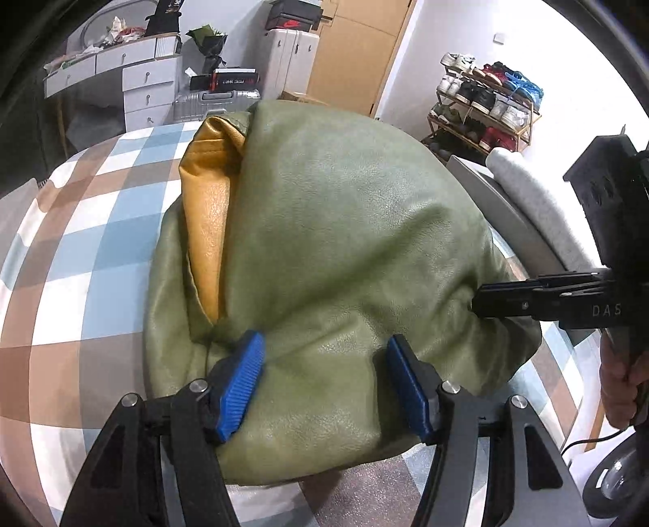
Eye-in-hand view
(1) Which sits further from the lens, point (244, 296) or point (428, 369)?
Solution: point (244, 296)
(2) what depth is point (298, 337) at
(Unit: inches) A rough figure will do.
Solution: 5
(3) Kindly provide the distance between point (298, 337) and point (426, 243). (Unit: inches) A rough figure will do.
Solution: 3
